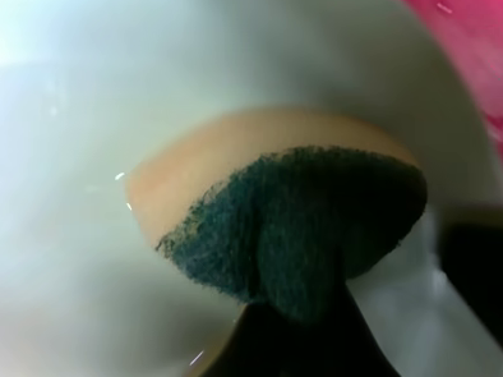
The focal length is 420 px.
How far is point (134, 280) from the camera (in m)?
0.095
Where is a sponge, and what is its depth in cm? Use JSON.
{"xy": [294, 185], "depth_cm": 7.6}
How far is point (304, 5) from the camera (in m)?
0.090
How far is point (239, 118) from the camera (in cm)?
9.0
